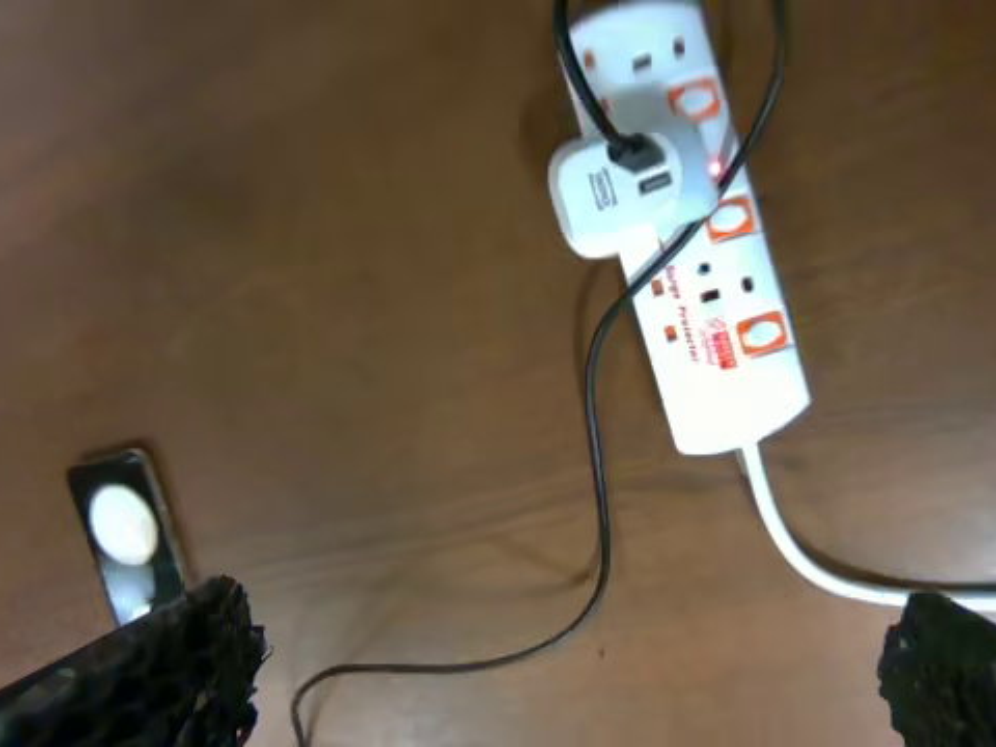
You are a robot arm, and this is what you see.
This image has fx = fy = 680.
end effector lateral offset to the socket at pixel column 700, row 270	right 5cm
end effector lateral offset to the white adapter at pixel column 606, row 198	right 1cm
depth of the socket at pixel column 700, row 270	31cm
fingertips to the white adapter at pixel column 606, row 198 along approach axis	22cm
